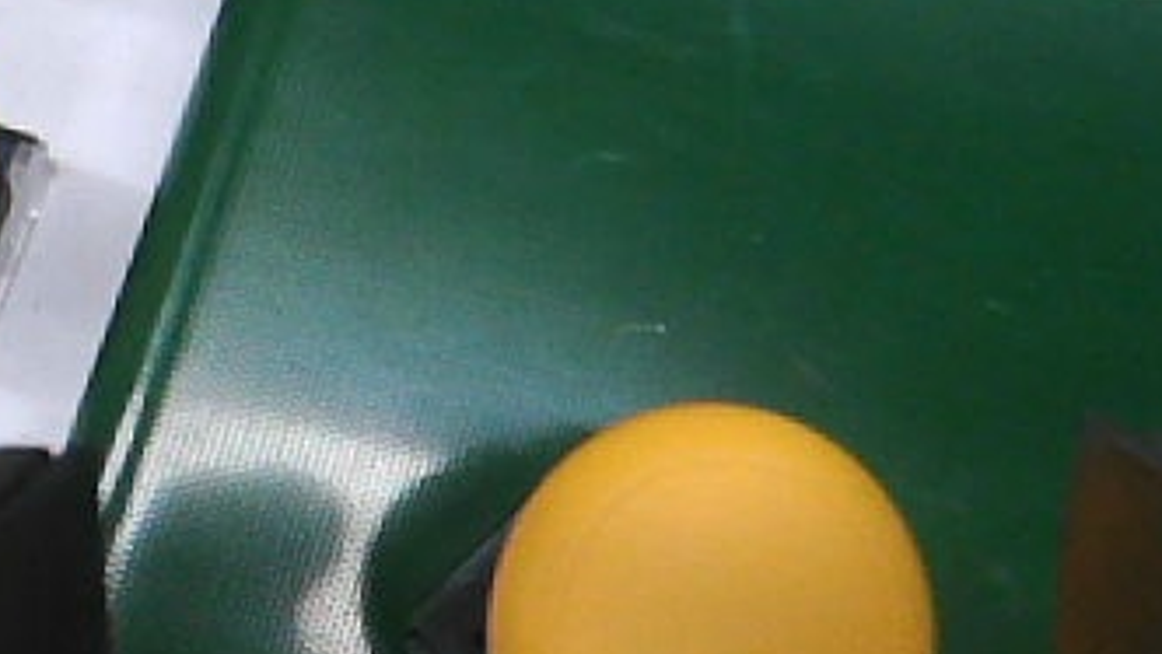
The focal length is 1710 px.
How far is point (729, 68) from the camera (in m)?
0.23
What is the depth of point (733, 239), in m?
0.23
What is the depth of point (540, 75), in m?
0.23
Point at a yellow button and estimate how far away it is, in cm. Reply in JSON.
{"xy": [708, 606], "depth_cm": 15.2}
